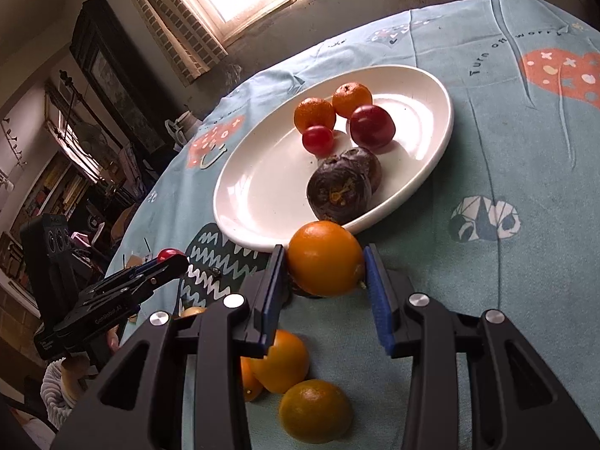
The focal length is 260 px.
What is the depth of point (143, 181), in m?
1.670
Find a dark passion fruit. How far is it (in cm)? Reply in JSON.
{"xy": [369, 163], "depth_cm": 18.8}
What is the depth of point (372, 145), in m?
0.217
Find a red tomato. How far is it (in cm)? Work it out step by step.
Location: (318, 138)
Edges: (302, 141), (333, 141)
Size in the image = 333 - 302 = 31 px
Physical size ≈ 3.1 cm
Depth = focal length · physical size / size in the image = 260 · 3.1 / 31 = 26.0 cm
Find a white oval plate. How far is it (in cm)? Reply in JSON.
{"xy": [262, 205], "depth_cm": 25.8}
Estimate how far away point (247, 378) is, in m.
0.120
